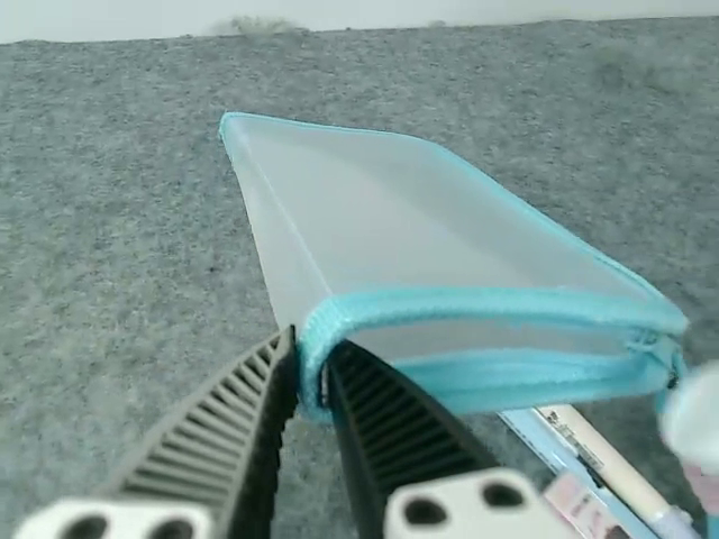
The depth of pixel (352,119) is 37.6 cm.
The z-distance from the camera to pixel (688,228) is 29.1 cm.
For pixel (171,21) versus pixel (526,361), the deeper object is pixel (171,21).
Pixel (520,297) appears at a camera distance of 13.6 cm.
